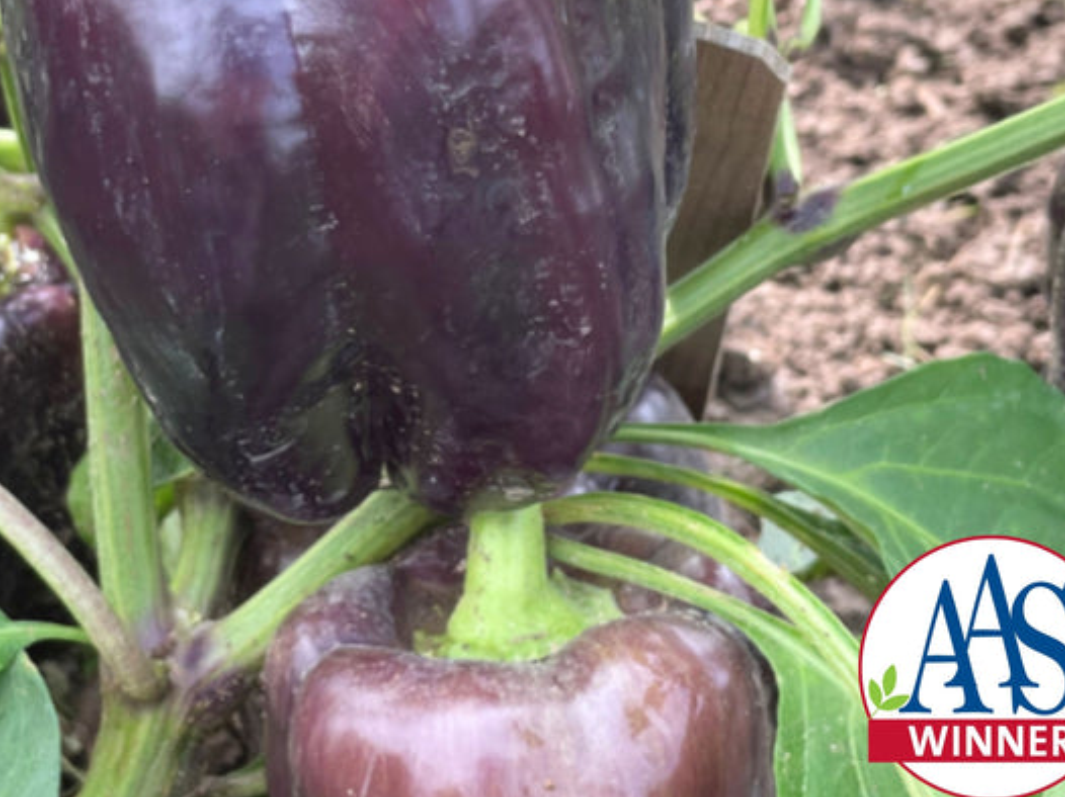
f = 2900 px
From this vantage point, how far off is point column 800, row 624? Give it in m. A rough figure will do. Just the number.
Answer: 0.44
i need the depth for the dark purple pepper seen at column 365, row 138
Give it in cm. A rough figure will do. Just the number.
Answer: 40
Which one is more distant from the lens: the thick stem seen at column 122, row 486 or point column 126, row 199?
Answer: thick stem seen at column 122, row 486
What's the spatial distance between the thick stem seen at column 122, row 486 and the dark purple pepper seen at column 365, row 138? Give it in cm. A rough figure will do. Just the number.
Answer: 10
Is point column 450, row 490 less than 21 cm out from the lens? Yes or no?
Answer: no
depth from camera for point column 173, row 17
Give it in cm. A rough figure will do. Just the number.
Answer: 39
